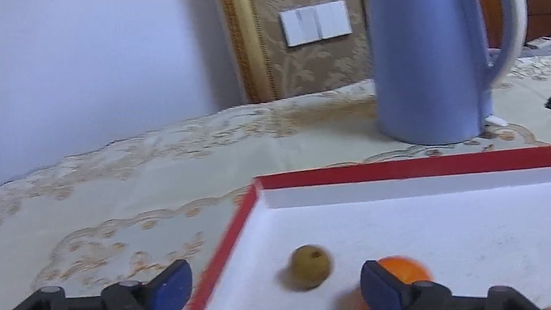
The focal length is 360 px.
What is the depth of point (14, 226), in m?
0.449
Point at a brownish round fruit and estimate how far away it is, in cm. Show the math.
Position in the image: (311, 267)
Endpoints: (292, 253), (328, 277)
Apparent size = √((328 - 292)² + (277 - 253)²) = 43 px
Real size ≈ 2.9 cm
Depth = focal length × real size / apparent size = 360 × 2.9 / 43 = 24.3 cm
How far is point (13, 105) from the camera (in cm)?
79.0
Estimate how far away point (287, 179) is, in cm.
32.4
